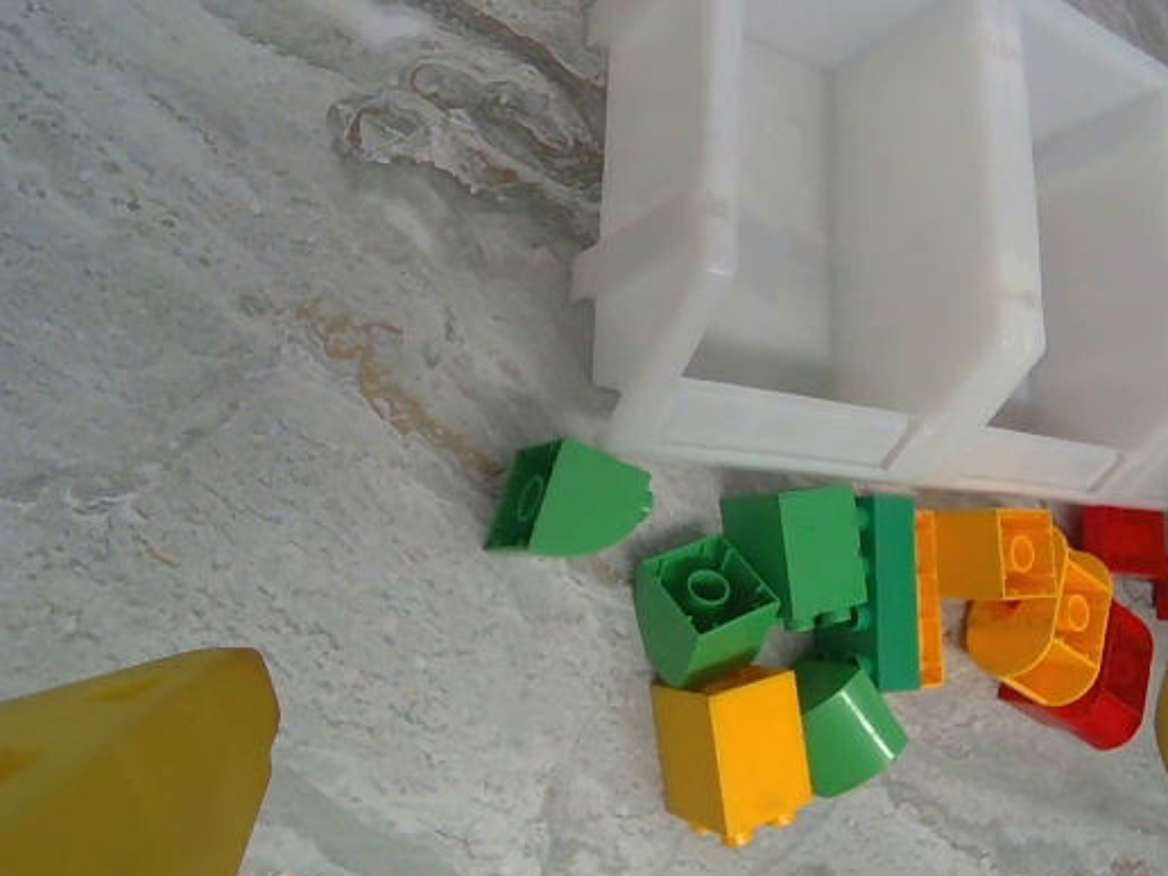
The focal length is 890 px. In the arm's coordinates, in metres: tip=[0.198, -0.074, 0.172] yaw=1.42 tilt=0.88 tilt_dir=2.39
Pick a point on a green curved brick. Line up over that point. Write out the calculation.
Green curved brick: pixel (569, 503)
Spot straight below the gripper: (343, 629)
Error right in the image ≈ 0.048 m
Error up in the image ≈ 0.033 m
Image right, in the arm's axes = (cos(yaw), sin(yaw)) = (cos(1.42), sin(1.42)) = (0.150, 0.989)
Image up, in the arm's axes = (-sin(yaw), cos(yaw)) = (-0.989, 0.150)
Move = error right × image right + error up × image up = 0.048 × (0.150, 0.989) + 0.033 × (-0.989, 0.150) = (-0.025, 0.052) m
Target = tip + move = (0.198, -0.074) + (-0.025, 0.052) = (0.173, -0.022) m
Distance to move = √((-0.025)² + 0.052²) = 0.058 m
Lined up before moving (within 0.02 m)? 0.058 ≥ 0.02, so no
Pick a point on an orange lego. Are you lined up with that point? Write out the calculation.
Orange lego: pixel (730, 736)
Spot straight below the gripper: (343, 629)
Error right in the image ≈ 0.100 m
Error up in the image ≈ -0.029 m
Image right, in the arm's axes = (cos(yaw), sin(yaw)) = (cos(1.42), sin(1.42)) = (0.150, 0.989)
Image up, in the arm's axes = (-sin(yaw), cos(yaw)) = (-0.989, 0.150)
Move = error right × image right + error up × image up = 0.100 × (0.150, 0.989) + (-0.029) × (-0.989, 0.150) = (0.044, 0.095) m
Target = tip + move = (0.198, -0.074) + (0.044, 0.095) = (0.242, 0.021) m
Distance to move = √(0.044² + 0.095²) = 0.105 m
Lined up (within 0.02 m)? 0.105 ≥ 0.02, so no
